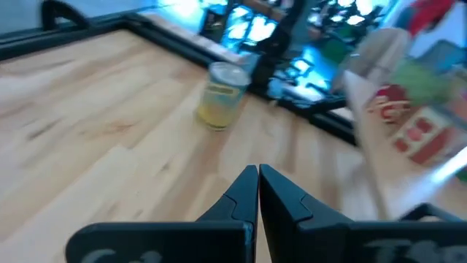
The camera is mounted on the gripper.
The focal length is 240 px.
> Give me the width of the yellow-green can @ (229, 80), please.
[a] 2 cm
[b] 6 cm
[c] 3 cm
[b] 6 cm
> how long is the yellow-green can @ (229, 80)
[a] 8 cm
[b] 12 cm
[b] 12 cm
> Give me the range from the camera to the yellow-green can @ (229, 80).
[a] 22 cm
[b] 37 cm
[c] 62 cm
[b] 37 cm
